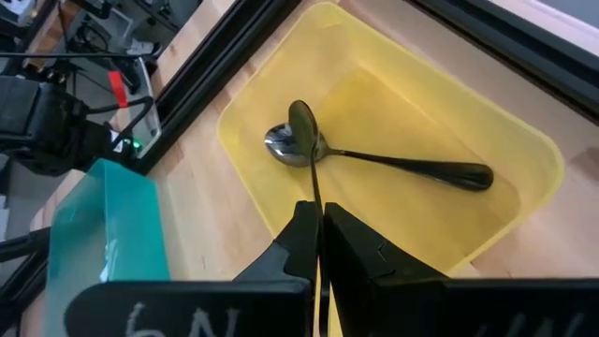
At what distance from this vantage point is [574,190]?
15.7 cm

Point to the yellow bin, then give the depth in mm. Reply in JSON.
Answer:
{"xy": [281, 84], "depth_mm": 250}

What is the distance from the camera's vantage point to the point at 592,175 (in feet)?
0.506

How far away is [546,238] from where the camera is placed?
158 millimetres

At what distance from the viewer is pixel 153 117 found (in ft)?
1.281

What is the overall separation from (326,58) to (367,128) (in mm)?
68

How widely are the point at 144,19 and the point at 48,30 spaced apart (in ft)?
5.345

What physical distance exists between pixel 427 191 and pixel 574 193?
0.072 metres

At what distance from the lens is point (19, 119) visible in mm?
304

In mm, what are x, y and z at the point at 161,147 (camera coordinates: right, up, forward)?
(-175, 24, 391)

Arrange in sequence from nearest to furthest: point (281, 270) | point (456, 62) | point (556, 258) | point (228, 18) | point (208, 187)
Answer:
point (281, 270) < point (556, 258) < point (456, 62) < point (208, 187) < point (228, 18)

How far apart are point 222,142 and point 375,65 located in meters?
0.135

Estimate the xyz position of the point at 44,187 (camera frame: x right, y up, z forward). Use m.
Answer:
(-2.611, -0.224, 3.108)

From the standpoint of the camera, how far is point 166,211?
0.361 m

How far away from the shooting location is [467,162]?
0.189 meters

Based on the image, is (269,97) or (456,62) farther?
(269,97)

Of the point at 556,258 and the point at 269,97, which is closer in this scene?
the point at 556,258

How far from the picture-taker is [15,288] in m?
0.513
